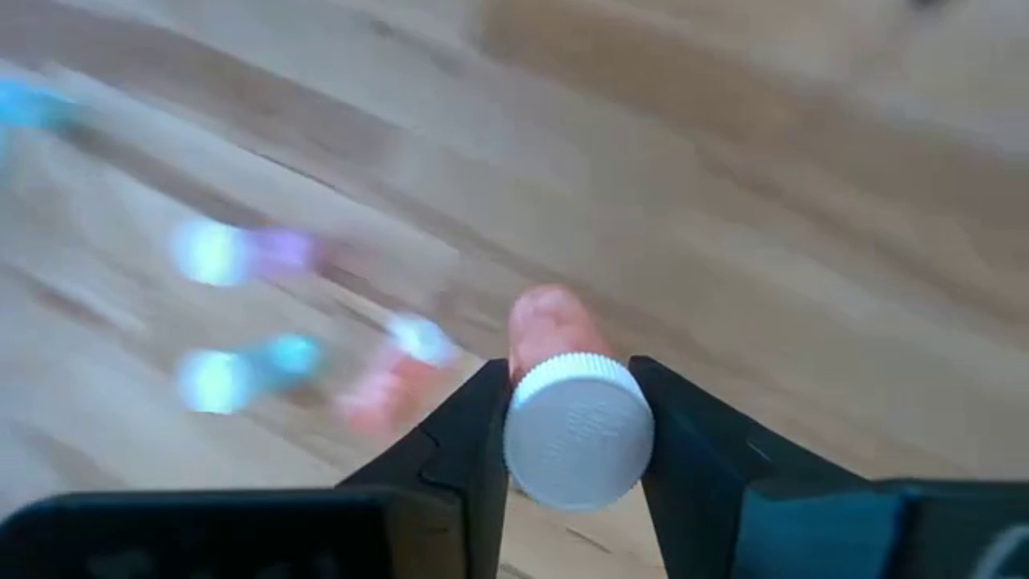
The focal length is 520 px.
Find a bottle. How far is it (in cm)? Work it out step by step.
Location: (409, 369)
Edges: (372, 362), (427, 398)
Apparent size = √((427 - 372)² + (398 - 362)²) = 66 px
Physical size ≈ 3.5 cm
Depth = focal length × physical size / apparent size = 520 × 3.5 / 66 = 27.6 cm
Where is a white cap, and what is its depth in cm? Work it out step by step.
Location: (581, 418)
Edges: (569, 510), (589, 354)
Apparent size = √((589 - 569)² + (510 - 354)²) = 157 px
Physical size ≈ 2.7 cm
Depth = focal length × physical size / apparent size = 520 × 2.7 / 157 = 8.9 cm
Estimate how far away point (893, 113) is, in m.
0.202
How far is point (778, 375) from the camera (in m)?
0.220
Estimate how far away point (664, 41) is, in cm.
22.1
